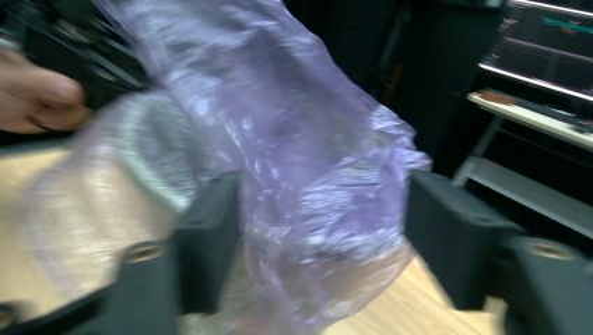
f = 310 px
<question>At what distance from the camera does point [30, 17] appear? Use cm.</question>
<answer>Approximately 22.0 centimetres.</answer>
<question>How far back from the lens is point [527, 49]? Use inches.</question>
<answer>Approximately 60.0 inches.</answer>
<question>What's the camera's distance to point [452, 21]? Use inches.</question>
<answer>Approximately 63.1 inches.</answer>
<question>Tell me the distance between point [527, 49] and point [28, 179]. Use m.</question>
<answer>Approximately 1.992 metres.</answer>
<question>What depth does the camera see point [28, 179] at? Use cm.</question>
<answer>Approximately 39.4 centimetres.</answer>
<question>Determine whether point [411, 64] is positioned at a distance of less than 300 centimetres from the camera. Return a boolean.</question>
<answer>True</answer>
